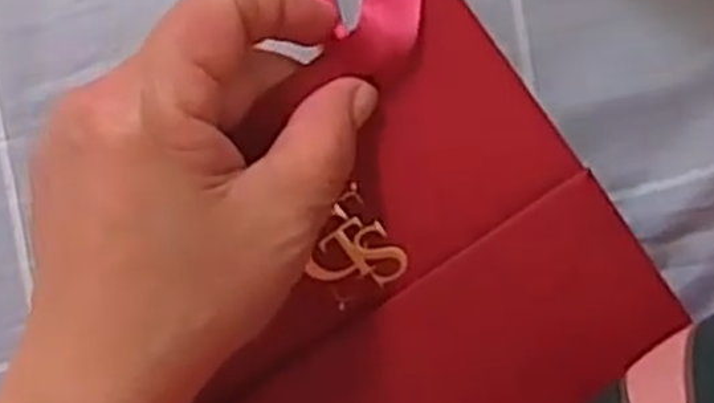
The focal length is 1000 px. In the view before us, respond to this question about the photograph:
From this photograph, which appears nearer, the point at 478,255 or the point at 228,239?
the point at 228,239

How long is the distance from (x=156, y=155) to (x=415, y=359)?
4.23 inches

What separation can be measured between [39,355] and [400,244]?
10.7cm

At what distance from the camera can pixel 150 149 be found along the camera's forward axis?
230 millimetres

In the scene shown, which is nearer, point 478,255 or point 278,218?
point 278,218

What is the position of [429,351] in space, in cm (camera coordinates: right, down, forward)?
(2.1, 4.4, 29.5)

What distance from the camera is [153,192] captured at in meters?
0.231

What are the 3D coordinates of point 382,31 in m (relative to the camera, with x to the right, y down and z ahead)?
(0.007, -0.047, 0.277)

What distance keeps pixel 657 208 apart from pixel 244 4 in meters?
0.140

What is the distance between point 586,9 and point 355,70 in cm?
7.7

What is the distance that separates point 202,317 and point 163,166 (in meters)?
0.037

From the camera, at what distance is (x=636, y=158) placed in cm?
30.5

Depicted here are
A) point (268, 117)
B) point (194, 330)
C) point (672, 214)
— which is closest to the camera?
point (194, 330)

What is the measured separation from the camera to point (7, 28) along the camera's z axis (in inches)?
11.91

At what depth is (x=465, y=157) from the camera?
0.291 meters

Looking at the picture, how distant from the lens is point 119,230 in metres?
0.230

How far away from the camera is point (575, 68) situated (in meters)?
0.306

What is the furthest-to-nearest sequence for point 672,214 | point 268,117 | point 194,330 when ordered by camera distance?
1. point 672,214
2. point 268,117
3. point 194,330

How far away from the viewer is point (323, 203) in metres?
0.255

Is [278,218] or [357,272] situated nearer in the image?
[278,218]

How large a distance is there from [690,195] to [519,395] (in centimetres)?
7.9

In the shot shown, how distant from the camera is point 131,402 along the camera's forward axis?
23.4 centimetres

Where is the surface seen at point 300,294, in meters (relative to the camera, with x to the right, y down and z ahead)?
(-0.017, 0.028, 0.295)
